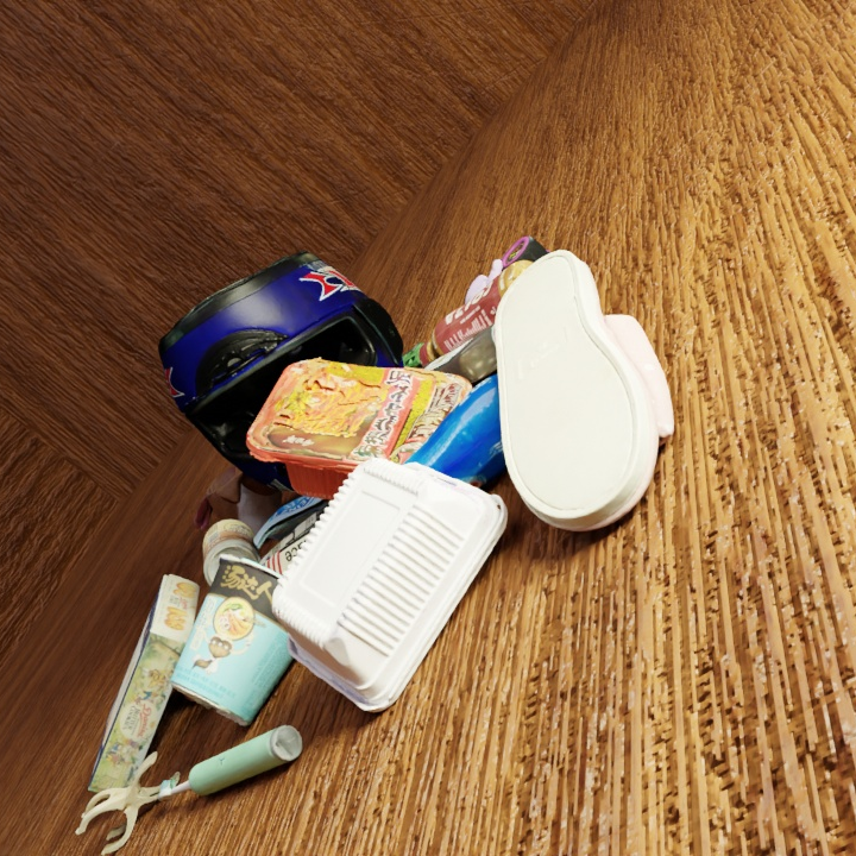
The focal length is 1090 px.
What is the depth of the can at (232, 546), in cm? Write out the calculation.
Edge pixels: (202, 559), (254, 533)
Actual size ~ 6.0 cm
Size in pixels = sqrt((254 - 202)**2 + (559 - 533)**2) = 58 px
Depth = focal length * actual size / size in pixels = 1090 * 6.0 / 58 = 112.8 cm
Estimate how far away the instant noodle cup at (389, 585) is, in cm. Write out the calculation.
Edge pixels: (445, 475), (317, 676)
Actual size ~ 16.9 cm
Size in pixels = sqrt((445 - 317)**2 + (676 - 475)**2) = 238 px
Depth = focal length * actual size / size in pixels = 1090 * 16.9 / 238 = 77.4 cm
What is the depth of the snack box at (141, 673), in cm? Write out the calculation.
Edge pixels: (188, 579), (106, 789)
Actual size ~ 23.8 cm
Size in pixels = sqrt((188 - 106)**2 + (789 - 579)**2) = 225 px
Depth = focal length * actual size / size in pixels = 1090 * 23.8 / 225 = 115.3 cm
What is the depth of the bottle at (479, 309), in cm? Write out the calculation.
Edge pixels: (423, 350), (533, 262)
Actual size ~ 14.8 cm
Size in pixels = sqrt((533 - 423)**2 + (350 - 262)**2) = 141 px
Depth = focal length * actual size / size in pixels = 1090 * 14.8 / 141 = 114.4 cm
